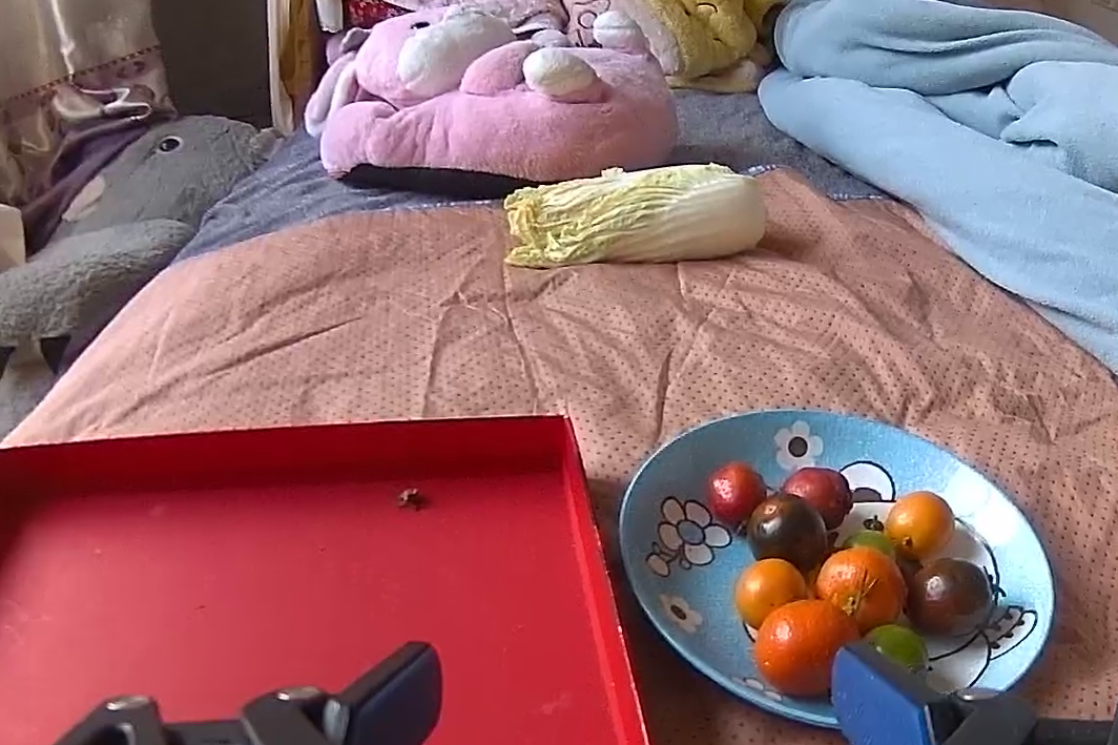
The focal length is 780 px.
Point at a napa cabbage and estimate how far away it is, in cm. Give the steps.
Pixel: (637, 215)
Endpoints: (507, 222), (765, 209)
Size in the image = √((765 − 507)² + (222 − 209)²) = 258 px
Actual size ≈ 20.9 cm
Depth = focal length × actual size ÷ size in the image = 780 × 20.9 ÷ 258 = 63.2 cm
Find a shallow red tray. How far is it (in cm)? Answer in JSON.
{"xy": [206, 576], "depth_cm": 31.9}
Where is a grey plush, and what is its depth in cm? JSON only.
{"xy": [48, 282], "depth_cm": 73.0}
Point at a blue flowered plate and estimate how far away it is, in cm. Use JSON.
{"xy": [689, 492], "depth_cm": 38.8}
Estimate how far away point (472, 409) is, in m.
0.443
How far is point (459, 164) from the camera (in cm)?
67.4
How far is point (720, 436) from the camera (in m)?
0.405
